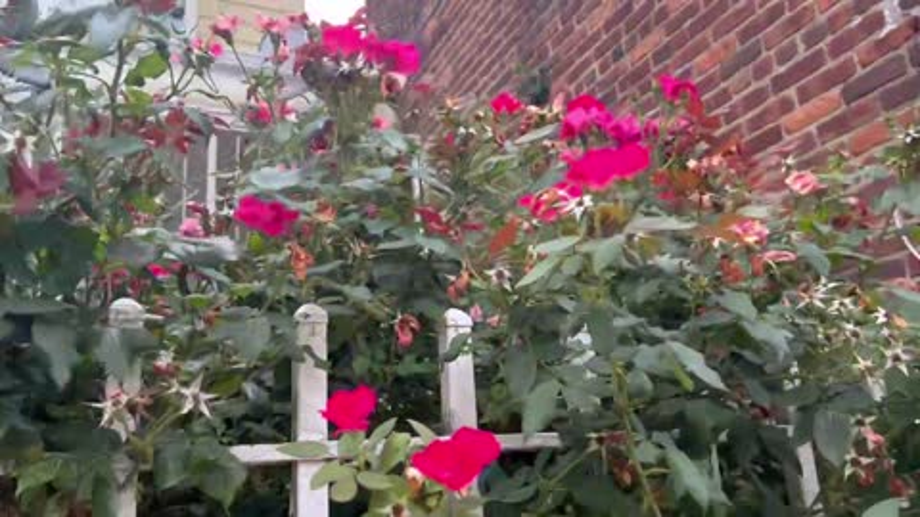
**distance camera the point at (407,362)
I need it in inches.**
103.2 inches.

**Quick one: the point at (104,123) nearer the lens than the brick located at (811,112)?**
Yes.

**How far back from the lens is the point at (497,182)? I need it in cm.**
293.1 centimeters.

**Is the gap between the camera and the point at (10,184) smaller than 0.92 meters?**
No.

